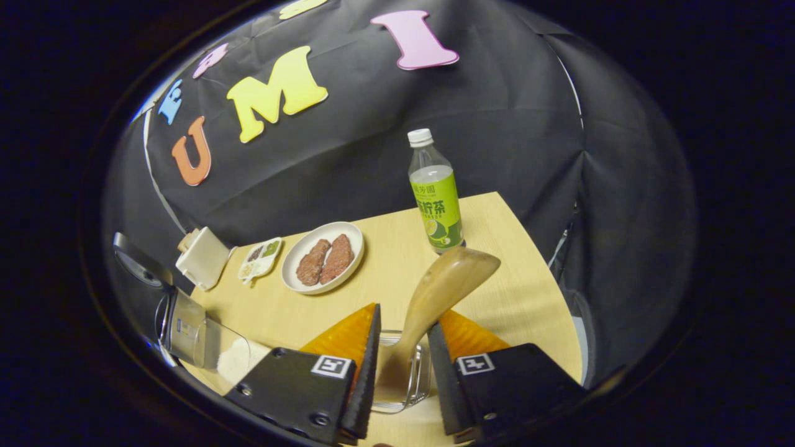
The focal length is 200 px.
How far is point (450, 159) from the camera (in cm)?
53.4
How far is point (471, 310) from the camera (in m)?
0.236
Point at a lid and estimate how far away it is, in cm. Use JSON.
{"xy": [420, 138], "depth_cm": 22.9}
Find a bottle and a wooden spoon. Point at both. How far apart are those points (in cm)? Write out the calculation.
Bottle: pixel (431, 179), depth: about 25.1 cm
Wooden spoon: pixel (464, 266), depth: about 8.7 cm
Offset across the image: about 9.2 cm
Depth offset = 25.1 - 8.7 = 16.4 cm
Total distance = sqrt(offset across the image^2 + depth offset^2) = sqrt(9.2^2 + 16.4^2) = 18.8 cm
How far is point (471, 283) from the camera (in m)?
0.089
